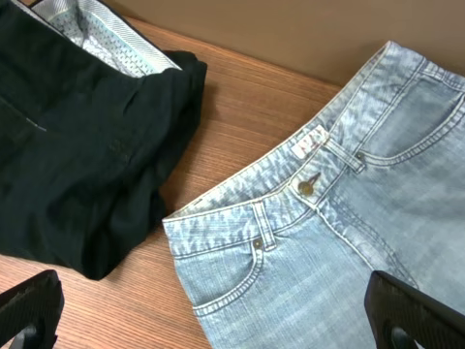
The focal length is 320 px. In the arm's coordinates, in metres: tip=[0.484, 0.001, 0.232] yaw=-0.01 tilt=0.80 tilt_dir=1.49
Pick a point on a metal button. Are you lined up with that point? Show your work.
Metal button: pixel (305, 187)
Going straight down, the gripper lands at: (198, 286)
Gap right in the image ≈ 0.116 m
Gap up in the image ≈ 0.105 m
Image right, in the arm's axes = (cos(yaw), sin(yaw)) = (cos(-0.01), sin(-0.01)) = (1.000, -0.010)
Image up, in the arm's axes = (-sin(yaw), cos(yaw)) = (0.010, 1.000)
Move = gap right · image right + gap up · image up = 0.116 · (1.000, -0.010) + 0.105 · (0.010, 1.000) = (0.117, 0.104) m
Target = tip + move = (0.484, 0.001) + (0.117, 0.104) = (0.601, 0.105) m
Distance to move = √(0.117² + 0.104²) = 0.157 m
Lined up (within 0.02 m)? 0.157 ≥ 0.02, so no
